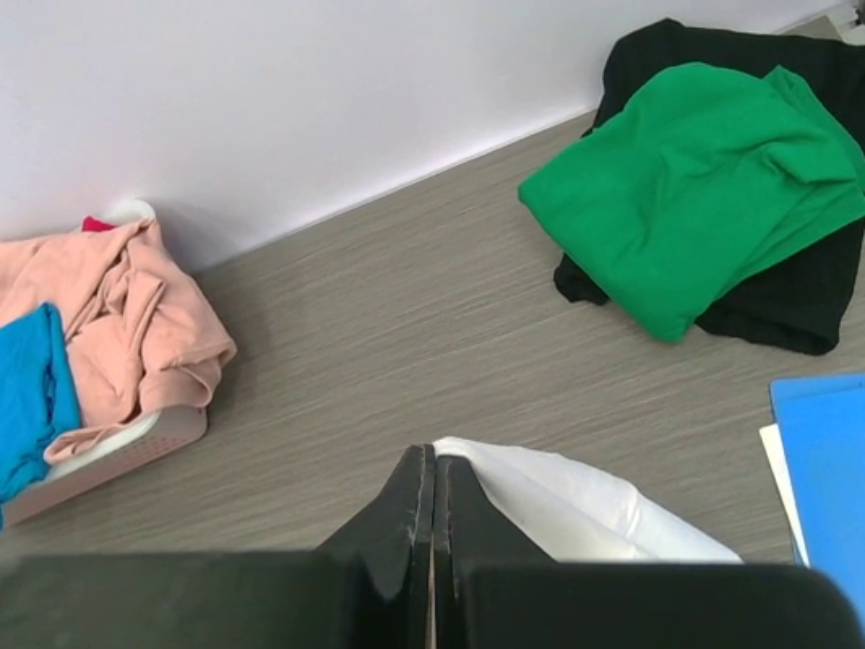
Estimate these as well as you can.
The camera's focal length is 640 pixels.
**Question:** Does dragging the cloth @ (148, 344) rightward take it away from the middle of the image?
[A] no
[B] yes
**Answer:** A

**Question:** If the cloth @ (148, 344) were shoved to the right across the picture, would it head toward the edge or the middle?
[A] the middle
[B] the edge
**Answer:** A

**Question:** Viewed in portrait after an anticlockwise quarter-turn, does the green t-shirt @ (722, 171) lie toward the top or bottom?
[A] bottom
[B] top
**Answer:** B

